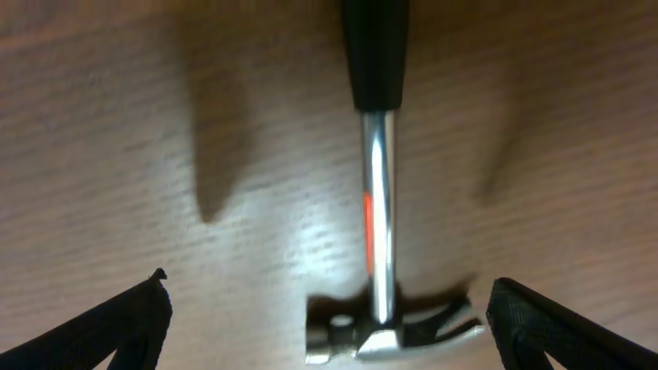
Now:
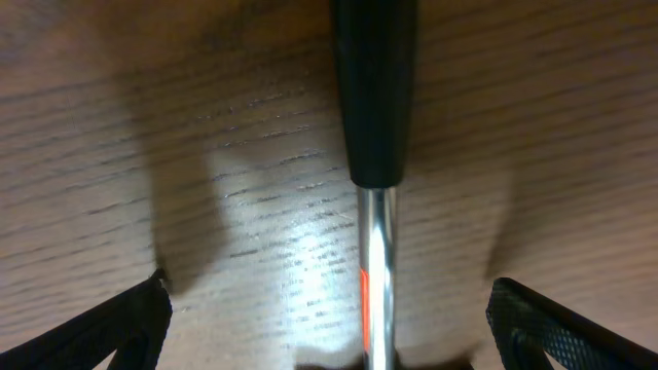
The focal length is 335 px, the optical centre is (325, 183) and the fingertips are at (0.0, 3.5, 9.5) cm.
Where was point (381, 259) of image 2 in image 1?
[383, 187]
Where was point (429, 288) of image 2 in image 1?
[427, 220]
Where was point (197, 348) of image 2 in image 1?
[220, 280]
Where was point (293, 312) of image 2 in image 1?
[304, 244]
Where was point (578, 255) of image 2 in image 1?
[564, 186]
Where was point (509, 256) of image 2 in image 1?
[499, 188]
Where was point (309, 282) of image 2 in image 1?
[318, 214]
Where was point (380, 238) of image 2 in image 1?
[381, 165]
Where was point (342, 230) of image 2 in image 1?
[349, 163]
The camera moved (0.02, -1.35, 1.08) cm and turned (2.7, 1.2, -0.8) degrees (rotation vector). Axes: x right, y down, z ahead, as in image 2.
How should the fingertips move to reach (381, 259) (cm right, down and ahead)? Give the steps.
Same point in image 1: (383, 187)
Lens distortion: small
With the camera's turn undone = (383, 187) rotated by (-2.7, -1.2, 0.8) degrees = (376, 204)
Disparity in y = 204 - 259 = -55 px
Pixels from centre = 204 - 183 = 21 px
Depth = (focal length * move down - pixels from centre * move ahead) / disparity = (335 * (-1.35) - 21 * 1.08) / (-55) = (-452.25 - 22.68) / (-55) = -474.93 / (-55) = 8.6 cm
Right of the camera = (x - centre x) * depth / focal length = (381 - 325) * 8.6 / 335 = 1.4 cm
Down from the camera = (y - centre y) * depth / focal length = (259 - 183) * 8.6 / 335 = 2.0 cm
From the fingertips = (right, down, depth) - fingertips = (1.4, 2.0, 8.6) - (0.0, 3.5, 9.5) = (1.4, -1.5, -0.9) cm
If I closed now, would that point be between the fingertips? maybe
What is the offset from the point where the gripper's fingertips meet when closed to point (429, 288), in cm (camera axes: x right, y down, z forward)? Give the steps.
Same point in image 1: (427, 220)
Lens distortion: small
With the camera's turn undone = (427, 220) rotated by (-2.7, -1.2, 0.8) degrees = (419, 237)
Disparity in y = 237 - 288 = -51 px
Pixels from centre = 237 - 183 = 54 px
Depth = (focal length * move down - pixels from centre * move ahead) / disparity = (335 * (-1.35) - 54 * 1.08) / (-51) = (-452.25 - 58.32) / (-51) = -510.57 / (-51) = 10.0 cm
Right of the camera = (x - centre x) * depth / focal length = (429 - 325) * 10.0 / 335 = 3.1 cm
Down from the camera = (y - centre y) * depth / focal length = (288 - 183) * 10.0 / 335 = 3.1 cm
From the fingertips = (right, down, depth) - fingertips = (3.1, 3.1, 10.0) - (0.0, 3.5, 9.5) = (3.1, -0.4, 0.5) cm
If I closed now, would that point be between the fingertips? maybe
